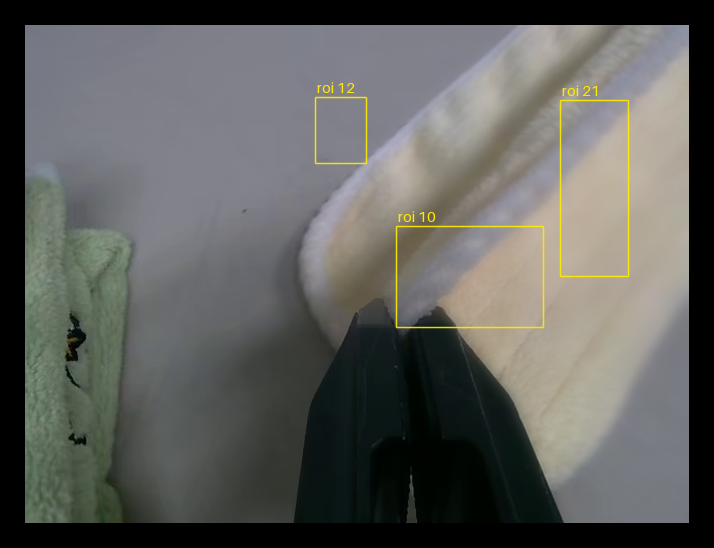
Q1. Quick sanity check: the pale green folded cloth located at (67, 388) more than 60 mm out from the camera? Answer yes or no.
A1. yes

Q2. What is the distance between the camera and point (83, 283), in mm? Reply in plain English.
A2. I'd estimate 145 mm.

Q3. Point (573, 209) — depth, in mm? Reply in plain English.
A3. Looks like 128 mm.

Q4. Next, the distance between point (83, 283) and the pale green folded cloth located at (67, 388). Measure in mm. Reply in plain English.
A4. Around 41 mm, point to point.

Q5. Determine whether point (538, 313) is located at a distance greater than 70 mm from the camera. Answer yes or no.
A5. yes

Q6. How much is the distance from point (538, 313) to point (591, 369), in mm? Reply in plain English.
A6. It's about 21 mm.

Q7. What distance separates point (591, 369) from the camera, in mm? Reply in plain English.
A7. 113 mm from the camera.

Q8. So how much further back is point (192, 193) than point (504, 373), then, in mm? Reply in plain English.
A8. The gap is 77 mm.

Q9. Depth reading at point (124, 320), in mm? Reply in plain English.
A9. Close to 158 mm.

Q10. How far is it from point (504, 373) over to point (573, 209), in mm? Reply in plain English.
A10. Just about 59 mm.

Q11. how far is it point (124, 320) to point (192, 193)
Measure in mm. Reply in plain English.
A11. Best guess: 62 mm.

